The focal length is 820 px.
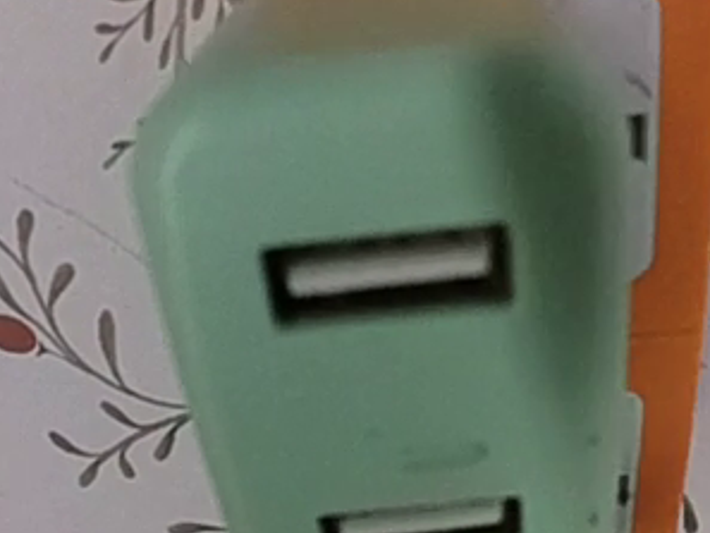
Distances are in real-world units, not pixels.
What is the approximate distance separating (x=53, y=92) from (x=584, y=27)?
0.245ft

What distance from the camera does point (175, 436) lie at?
13.7cm

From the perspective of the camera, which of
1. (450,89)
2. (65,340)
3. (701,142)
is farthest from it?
(65,340)

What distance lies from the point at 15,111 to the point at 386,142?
9.2 centimetres

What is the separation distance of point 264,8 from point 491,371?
3.0 centimetres

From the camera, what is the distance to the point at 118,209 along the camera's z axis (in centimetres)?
11.9

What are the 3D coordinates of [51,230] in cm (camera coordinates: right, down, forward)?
(-4.7, -0.5, 12.0)

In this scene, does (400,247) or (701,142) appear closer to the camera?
(400,247)

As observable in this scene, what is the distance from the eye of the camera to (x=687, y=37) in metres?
0.078

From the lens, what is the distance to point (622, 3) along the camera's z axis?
7.6cm

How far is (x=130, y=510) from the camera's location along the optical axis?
14.4 centimetres

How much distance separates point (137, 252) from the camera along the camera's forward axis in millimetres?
122

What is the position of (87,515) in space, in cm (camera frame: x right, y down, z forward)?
(-5.1, 4.6, 14.4)

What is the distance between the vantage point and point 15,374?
0.429 ft

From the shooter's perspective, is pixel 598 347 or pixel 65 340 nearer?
pixel 598 347

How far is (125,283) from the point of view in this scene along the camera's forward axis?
0.124 meters

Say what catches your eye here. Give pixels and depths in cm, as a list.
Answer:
- plug (383, 295): 4.2 cm

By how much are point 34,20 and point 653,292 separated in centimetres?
9.0
